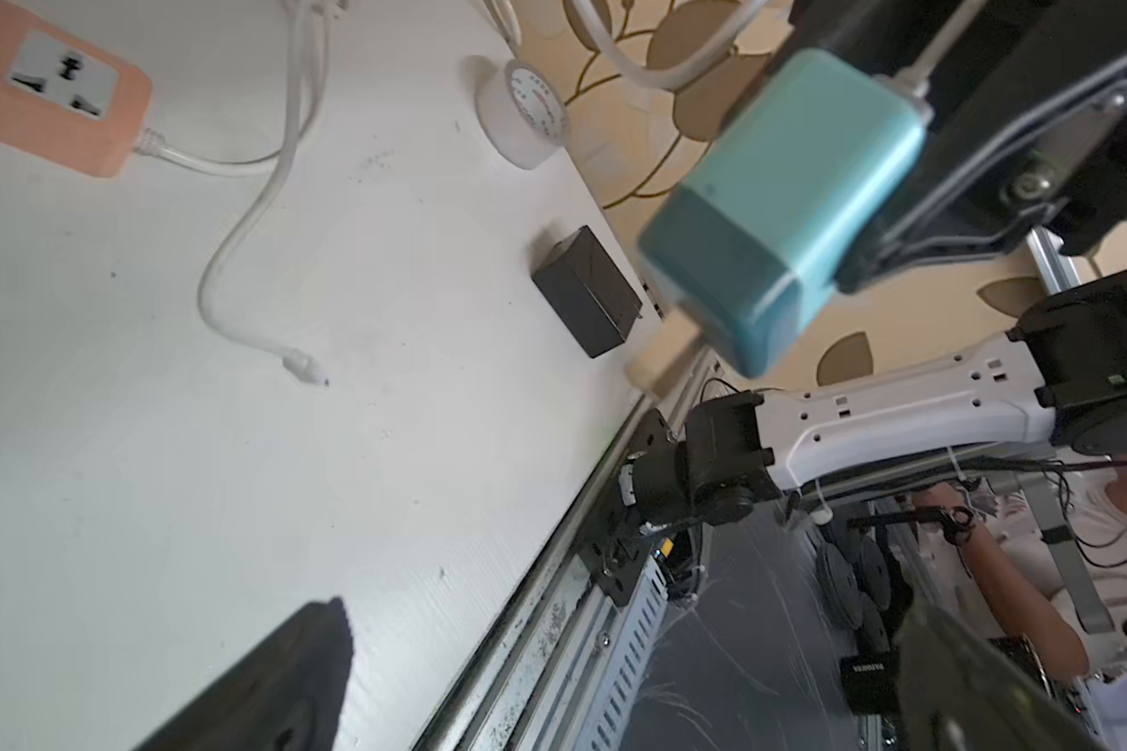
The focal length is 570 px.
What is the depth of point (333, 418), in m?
0.338
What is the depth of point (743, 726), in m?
0.540
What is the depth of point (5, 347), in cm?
23.8
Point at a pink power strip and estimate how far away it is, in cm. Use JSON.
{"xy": [31, 86], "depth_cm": 25.4}
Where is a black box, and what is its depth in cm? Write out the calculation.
Pixel: (588, 290)
Edges: (554, 245), (624, 342)
Span in the image = √((624 − 554)² + (342 − 245)²) = 120 px
True span ≈ 10.9 cm
Depth = focal length × true span ÷ span in the image = 570 × 10.9 ÷ 120 = 51.8 cm
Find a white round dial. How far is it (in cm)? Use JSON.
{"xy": [526, 112], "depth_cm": 55.8}
